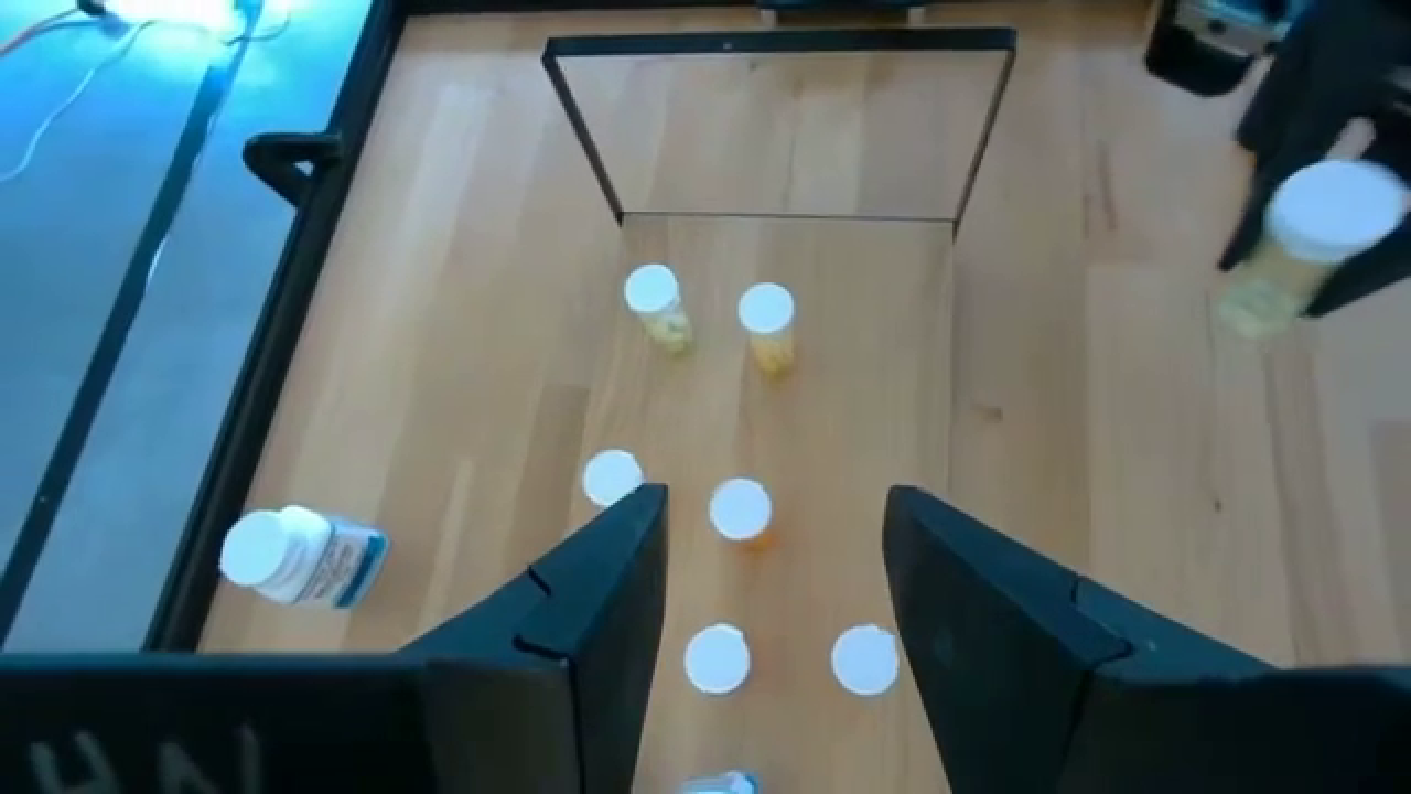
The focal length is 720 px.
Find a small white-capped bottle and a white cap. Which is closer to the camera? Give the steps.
Small white-capped bottle: pixel (300, 554), depth ~ 38.1 cm
White cap: pixel (1334, 210), depth ~ 18.2 cm
Depths: 18.2 < 38.1
Answer: white cap
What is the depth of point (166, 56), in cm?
197.0
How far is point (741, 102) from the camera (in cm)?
52.0
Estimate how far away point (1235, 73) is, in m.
0.25
